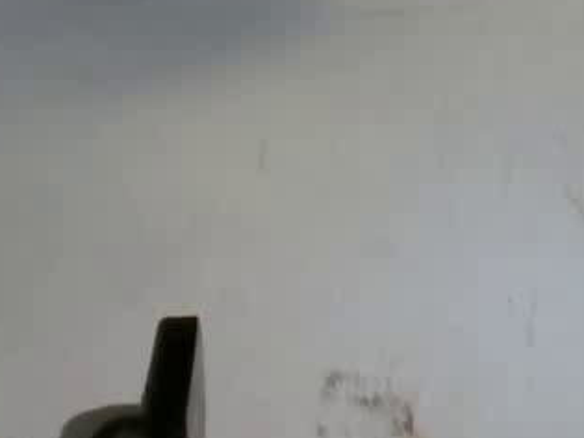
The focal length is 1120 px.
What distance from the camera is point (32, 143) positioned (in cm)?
43.2

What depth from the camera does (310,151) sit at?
0.426 meters

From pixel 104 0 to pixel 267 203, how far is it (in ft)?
0.348

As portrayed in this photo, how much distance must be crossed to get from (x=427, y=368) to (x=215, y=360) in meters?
0.076

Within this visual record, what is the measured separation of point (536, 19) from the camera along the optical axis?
1.413 feet

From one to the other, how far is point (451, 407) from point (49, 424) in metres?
0.145

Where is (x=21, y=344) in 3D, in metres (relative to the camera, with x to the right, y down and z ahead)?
(-0.101, 0.047, 0.418)

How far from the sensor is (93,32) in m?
0.439

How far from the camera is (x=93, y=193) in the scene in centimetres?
42.7

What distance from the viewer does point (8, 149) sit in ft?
1.417

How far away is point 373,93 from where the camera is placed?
42.9cm

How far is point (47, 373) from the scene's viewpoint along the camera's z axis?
1.363 feet

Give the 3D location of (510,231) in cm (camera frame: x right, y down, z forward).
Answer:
(8.0, 0.4, 41.7)

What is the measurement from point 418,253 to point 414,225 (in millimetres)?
10

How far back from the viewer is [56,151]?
431mm

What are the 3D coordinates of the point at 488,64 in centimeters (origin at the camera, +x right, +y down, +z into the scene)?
(7.5, -5.9, 42.8)

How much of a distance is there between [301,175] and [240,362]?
0.074 metres
